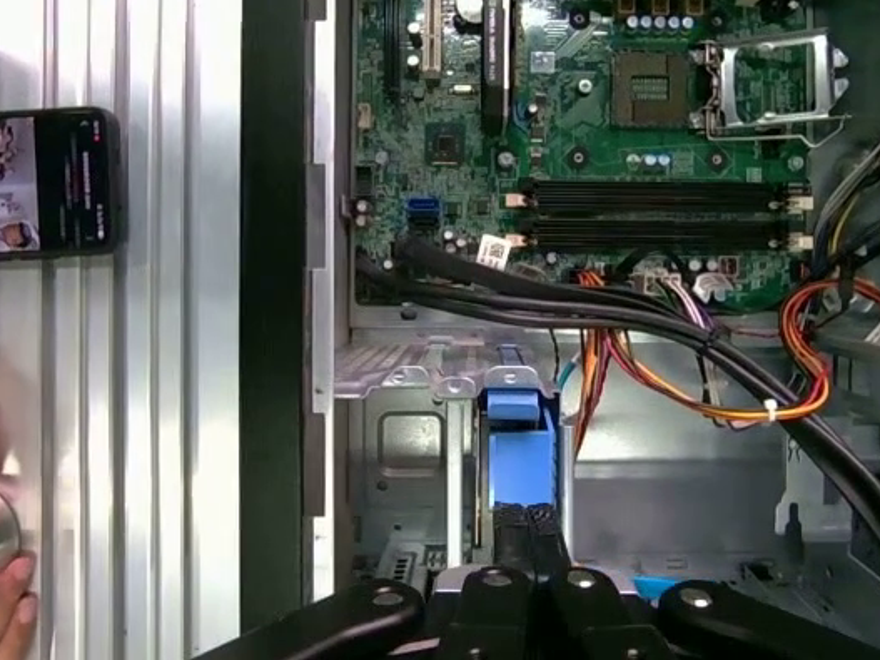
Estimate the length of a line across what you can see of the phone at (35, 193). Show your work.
Physical size ≈ 7.9 cm
Opposite edges: (33, 110), (37, 256)
Size in pixels = √((37 - 33)² + (256 - 110)²) = 146 px
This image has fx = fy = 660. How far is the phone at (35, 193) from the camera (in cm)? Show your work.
Depth = focal length × physical size / size in pixels = 660 × 7.9 / 146 = 35.7 cm
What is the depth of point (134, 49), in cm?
36.7
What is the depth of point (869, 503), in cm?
25.4
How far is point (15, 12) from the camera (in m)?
0.366
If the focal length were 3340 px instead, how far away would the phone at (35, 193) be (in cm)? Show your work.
Depth = focal length × physical size / size in pixels = 3340 × 7.9 / 146 = 180.7 cm
